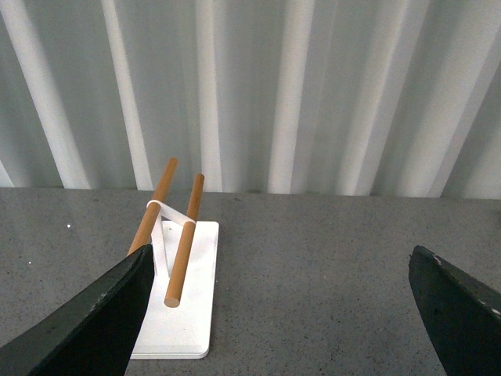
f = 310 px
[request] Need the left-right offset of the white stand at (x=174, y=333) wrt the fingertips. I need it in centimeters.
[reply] Left 10.0 centimeters
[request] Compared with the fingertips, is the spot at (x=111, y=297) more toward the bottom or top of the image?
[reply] Bottom
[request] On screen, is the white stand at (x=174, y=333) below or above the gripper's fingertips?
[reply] Below
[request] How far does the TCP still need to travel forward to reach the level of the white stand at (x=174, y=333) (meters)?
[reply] 0.164 meters
